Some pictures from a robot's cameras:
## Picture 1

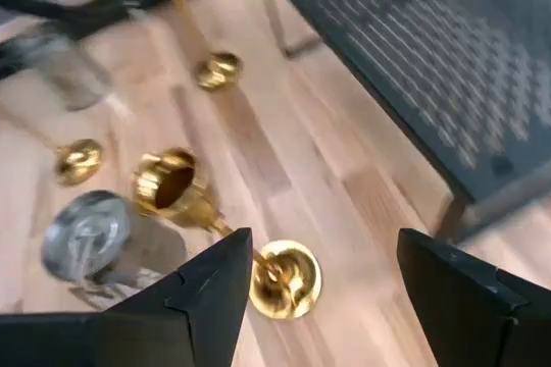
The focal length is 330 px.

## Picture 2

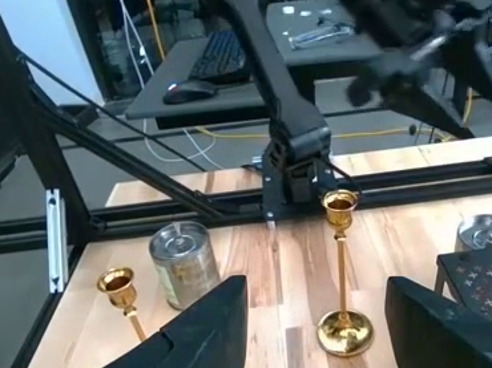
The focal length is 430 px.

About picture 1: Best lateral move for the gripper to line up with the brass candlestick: left.
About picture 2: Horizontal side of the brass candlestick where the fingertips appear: left
